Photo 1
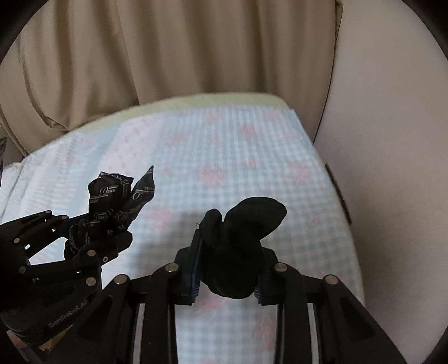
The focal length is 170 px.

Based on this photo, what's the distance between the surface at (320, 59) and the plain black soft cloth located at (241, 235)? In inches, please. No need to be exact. 24 inches.
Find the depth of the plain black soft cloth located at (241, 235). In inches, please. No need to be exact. 4 inches.
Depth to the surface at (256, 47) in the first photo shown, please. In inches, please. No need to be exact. 18 inches.
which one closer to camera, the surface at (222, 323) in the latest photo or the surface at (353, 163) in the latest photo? The surface at (222, 323) in the latest photo.
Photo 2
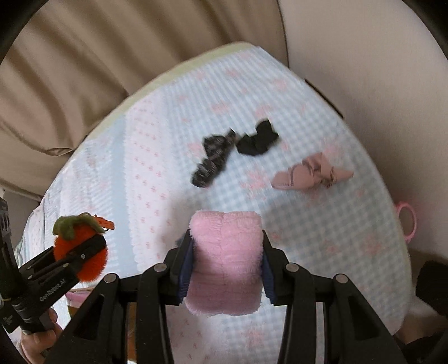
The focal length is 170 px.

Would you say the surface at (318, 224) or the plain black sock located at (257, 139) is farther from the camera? The plain black sock located at (257, 139).
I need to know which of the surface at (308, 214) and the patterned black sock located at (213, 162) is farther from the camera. The patterned black sock located at (213, 162).
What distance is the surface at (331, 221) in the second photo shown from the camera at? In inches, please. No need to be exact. 9 inches.
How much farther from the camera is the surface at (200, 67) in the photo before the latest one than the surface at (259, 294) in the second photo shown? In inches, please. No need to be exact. 16 inches.
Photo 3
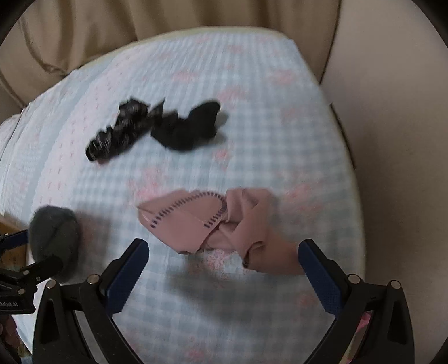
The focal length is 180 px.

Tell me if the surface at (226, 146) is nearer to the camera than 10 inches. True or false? True.
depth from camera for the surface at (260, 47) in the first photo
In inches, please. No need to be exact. 18 inches.
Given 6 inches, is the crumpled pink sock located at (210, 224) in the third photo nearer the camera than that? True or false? True.
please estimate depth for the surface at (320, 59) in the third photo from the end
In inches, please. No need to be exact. 14 inches.
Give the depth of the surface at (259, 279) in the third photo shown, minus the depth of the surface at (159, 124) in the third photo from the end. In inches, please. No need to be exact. -12 inches.
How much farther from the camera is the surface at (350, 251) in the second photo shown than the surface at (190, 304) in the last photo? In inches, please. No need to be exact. 3 inches.
